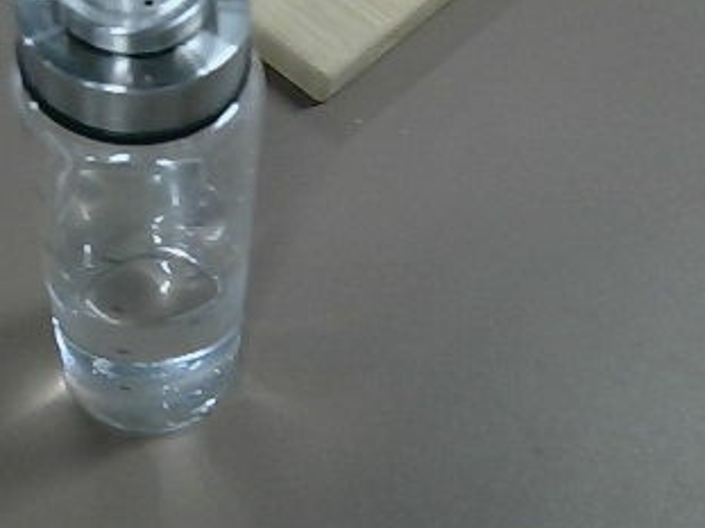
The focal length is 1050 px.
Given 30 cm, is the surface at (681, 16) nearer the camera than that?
No
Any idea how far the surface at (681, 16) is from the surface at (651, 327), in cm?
It's about 16.1 cm.
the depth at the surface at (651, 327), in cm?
It's roughly 39.3 cm from the lens.
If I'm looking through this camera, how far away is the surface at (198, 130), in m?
I'd say 0.225 m.
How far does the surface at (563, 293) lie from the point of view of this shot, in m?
Estimated at 0.395 m.
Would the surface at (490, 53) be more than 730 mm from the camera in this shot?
No
